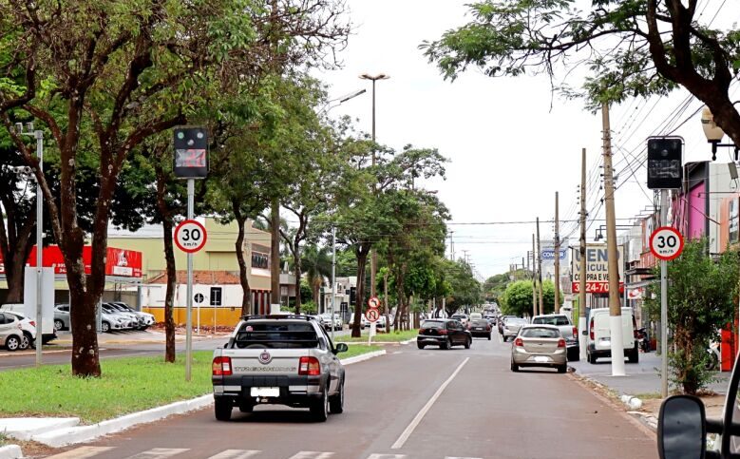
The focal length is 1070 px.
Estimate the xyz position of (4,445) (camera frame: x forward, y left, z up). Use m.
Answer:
(11.38, 3.88, -2.29)

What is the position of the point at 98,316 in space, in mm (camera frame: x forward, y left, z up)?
(60094, 15213, -4894)

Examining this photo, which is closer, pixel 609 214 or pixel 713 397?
pixel 713 397

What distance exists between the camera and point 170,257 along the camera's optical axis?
29438mm

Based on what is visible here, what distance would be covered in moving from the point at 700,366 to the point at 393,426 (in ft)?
23.9

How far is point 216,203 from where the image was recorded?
119 feet

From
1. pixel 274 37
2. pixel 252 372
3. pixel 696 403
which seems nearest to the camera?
pixel 696 403

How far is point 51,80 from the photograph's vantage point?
75.7 feet

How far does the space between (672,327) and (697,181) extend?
76.3 ft

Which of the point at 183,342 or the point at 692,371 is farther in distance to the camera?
the point at 183,342

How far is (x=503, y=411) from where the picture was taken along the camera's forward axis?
18.8 meters

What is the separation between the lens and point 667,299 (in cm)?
2078

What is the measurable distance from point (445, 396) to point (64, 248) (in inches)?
324

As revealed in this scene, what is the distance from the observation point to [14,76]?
123ft

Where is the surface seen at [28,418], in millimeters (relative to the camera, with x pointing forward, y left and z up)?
(14031, 4471, -2472)

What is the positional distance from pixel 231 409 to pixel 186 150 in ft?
20.8

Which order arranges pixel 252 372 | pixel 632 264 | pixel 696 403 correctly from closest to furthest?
pixel 696 403
pixel 252 372
pixel 632 264

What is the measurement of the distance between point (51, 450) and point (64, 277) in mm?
57358

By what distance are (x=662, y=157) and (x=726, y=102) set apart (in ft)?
13.7

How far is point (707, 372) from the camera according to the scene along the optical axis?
20.2 m

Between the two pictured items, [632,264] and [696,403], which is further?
[632,264]

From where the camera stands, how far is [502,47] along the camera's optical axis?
15.6 m

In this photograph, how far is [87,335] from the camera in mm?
21172
